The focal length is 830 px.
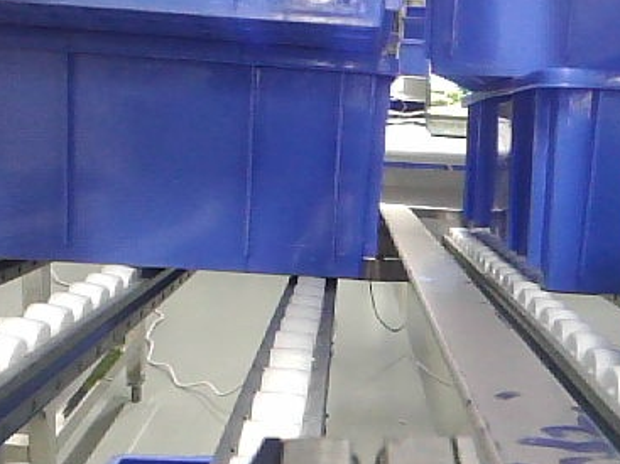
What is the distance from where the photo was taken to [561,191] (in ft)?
2.02

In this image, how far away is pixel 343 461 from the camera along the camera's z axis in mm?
100

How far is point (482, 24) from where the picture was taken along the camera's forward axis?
0.73 metres

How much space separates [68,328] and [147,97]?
0.666 feet

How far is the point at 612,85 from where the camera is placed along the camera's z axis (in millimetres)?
601

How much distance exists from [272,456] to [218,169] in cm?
54.3

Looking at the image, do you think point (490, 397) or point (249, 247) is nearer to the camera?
point (490, 397)

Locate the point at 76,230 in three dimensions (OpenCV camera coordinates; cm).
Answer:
(-17.8, -0.1, 65.2)

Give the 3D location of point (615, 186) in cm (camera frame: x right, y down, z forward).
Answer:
(22.7, -3.4, 61.3)

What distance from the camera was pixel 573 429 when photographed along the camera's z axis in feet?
1.14

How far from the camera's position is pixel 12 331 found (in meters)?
0.47

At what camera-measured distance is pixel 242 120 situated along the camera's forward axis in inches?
24.81

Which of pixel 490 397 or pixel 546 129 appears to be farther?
pixel 546 129

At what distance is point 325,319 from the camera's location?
0.58 meters

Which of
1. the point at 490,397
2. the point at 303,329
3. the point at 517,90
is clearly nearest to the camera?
the point at 490,397

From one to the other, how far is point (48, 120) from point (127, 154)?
6.3cm

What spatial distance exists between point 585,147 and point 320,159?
0.648 ft

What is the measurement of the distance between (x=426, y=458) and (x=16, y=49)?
590 mm

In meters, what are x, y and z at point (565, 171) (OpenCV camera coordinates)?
(0.189, -0.045, 0.613)

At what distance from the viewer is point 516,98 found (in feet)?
2.35

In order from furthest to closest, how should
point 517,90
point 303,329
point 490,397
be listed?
1. point 517,90
2. point 303,329
3. point 490,397

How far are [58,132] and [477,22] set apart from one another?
363mm

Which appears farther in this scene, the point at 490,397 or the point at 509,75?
the point at 509,75
